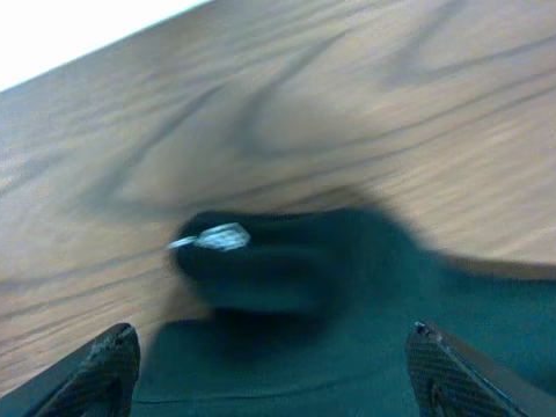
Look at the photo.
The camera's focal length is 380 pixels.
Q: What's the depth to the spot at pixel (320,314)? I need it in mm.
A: around 199 millimetres
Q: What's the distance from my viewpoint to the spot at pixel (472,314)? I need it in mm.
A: around 199 millimetres
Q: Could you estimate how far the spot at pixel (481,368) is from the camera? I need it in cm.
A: around 6.8 centimetres
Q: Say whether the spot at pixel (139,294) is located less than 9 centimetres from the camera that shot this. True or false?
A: false
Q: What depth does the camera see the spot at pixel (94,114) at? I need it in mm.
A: around 236 millimetres
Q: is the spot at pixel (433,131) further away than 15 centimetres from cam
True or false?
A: true
